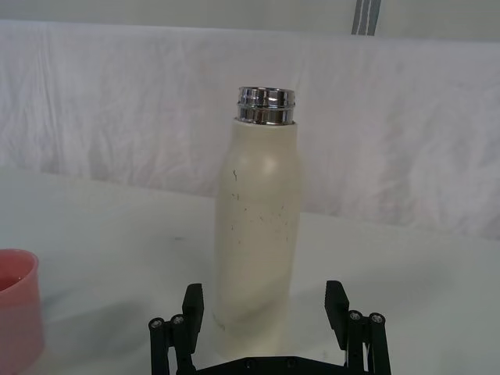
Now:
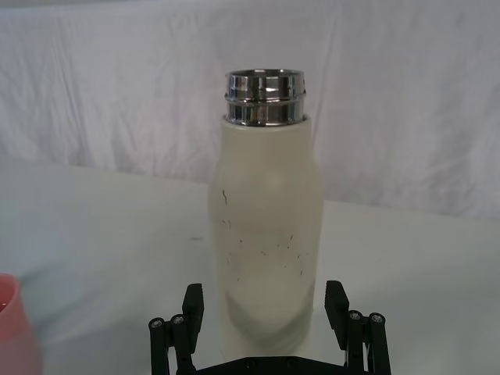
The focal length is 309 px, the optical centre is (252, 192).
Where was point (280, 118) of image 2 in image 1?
[277, 120]
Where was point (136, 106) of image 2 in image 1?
[118, 119]
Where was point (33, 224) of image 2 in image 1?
[13, 223]
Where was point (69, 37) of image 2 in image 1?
[56, 51]
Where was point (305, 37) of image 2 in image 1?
[278, 70]
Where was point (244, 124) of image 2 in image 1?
[251, 122]
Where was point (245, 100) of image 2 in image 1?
[253, 105]
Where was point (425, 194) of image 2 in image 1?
[375, 207]
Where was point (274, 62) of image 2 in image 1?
hidden
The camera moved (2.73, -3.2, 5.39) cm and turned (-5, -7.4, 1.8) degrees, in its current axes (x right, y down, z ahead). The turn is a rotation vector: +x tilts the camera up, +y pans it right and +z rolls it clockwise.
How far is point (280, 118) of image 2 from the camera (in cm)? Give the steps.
In image 1: (277, 120)
Lens distortion: small
Corrected for the turn = (277, 120) rotated by (5, 7.4, -1.8) degrees = (316, 88)
Disparity in x = 316 - 280 = 36 px
Pixels from centre = 316 - 252 = 64 px
Depth = (focal length · move right - pixels from centre · move ahead) / disparity = (309 · 2.73 - 64 · 5.39) / 36 = (843.57 - 344.96) / 36 = 498.61 / 36 = 13.9 cm
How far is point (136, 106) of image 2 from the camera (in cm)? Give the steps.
In image 1: (118, 119)
Lens distortion: small
Corrected for the turn = (118, 119) rotated by (5, 7.4, -1.8) degrees = (158, 98)
Disparity in x = 158 - 136 = 22 px
Pixels from centre = 158 - 252 = -94 px
Depth = (focal length · move right - pixels from centre · move ahead) / disparity = (309 · 2.73 - (-94) · 5.39) / 22 = (843.57 - (-506.66)) / 22 = 1350.23 / 22 = 61.4 cm
